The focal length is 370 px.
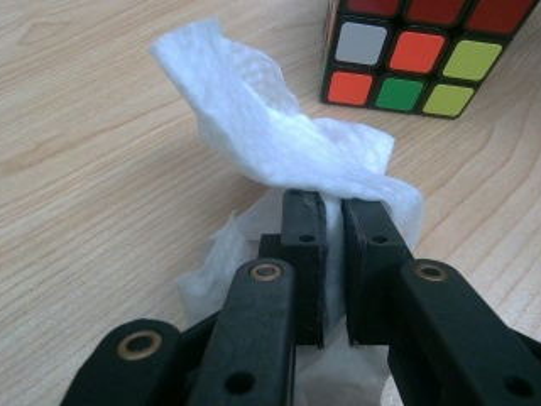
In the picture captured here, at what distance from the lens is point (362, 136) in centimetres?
9.7

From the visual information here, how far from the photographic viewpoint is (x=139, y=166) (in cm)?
12.6

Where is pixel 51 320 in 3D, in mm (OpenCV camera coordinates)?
(-59, 32, 102)

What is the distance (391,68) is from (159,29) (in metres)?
0.10

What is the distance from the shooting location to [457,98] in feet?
0.43

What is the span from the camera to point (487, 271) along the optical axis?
0.365ft

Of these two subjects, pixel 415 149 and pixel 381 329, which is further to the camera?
pixel 415 149

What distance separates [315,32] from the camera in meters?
0.16

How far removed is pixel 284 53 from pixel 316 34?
0.02m

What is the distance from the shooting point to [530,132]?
5.50 inches

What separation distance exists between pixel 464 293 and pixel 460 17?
0.09 metres

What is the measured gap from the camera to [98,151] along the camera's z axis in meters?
0.13

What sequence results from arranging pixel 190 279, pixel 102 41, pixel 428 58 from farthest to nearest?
pixel 102 41
pixel 428 58
pixel 190 279

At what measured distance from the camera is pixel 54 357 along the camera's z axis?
0.320ft

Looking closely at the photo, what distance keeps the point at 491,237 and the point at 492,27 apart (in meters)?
0.07

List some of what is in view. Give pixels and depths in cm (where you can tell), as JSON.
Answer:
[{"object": "cube", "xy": [425, 51], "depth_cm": 11.6}, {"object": "crumpled white tissue", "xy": [289, 144]}]

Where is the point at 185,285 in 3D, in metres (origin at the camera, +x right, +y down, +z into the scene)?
(-0.022, 0.022, 0.098)

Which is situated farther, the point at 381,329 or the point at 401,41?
the point at 401,41
